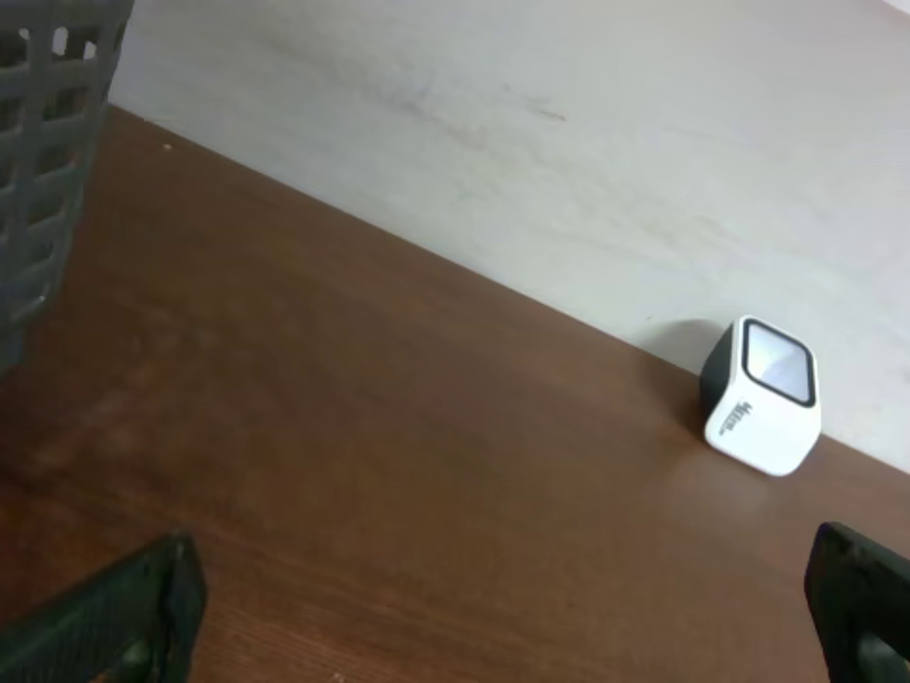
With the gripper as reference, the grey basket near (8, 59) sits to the left.
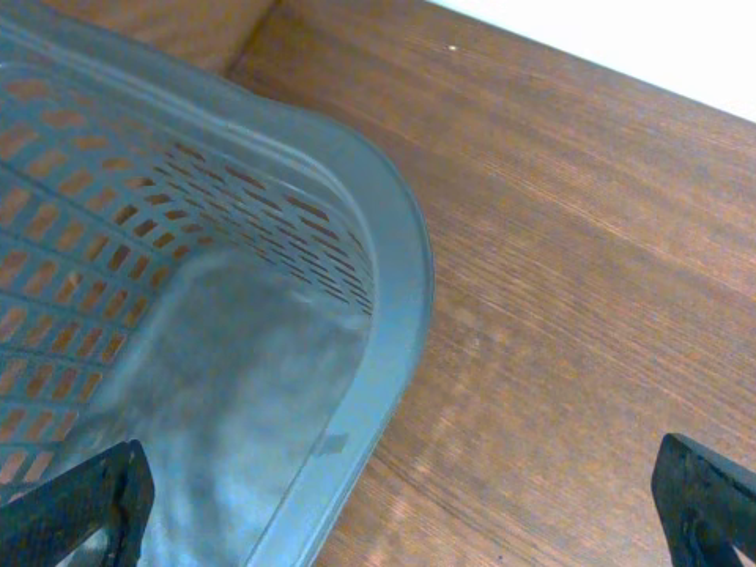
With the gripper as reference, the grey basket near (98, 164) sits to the left.
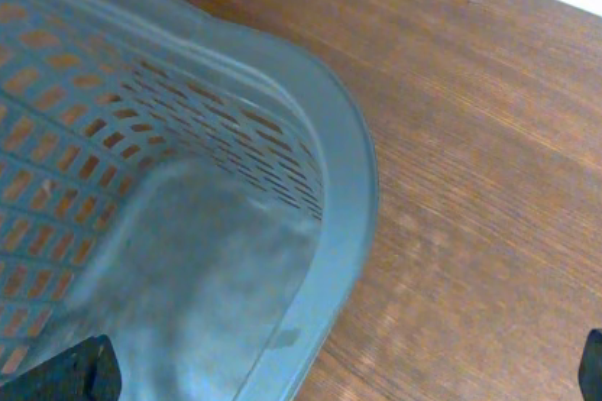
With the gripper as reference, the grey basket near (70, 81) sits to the left.
